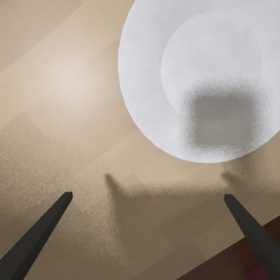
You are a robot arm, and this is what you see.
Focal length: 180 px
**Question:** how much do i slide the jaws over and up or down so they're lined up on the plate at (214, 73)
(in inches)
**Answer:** Right: 2.3 inches; up: 3.0 inches

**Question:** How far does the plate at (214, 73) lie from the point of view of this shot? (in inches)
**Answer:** About 6.1 inches

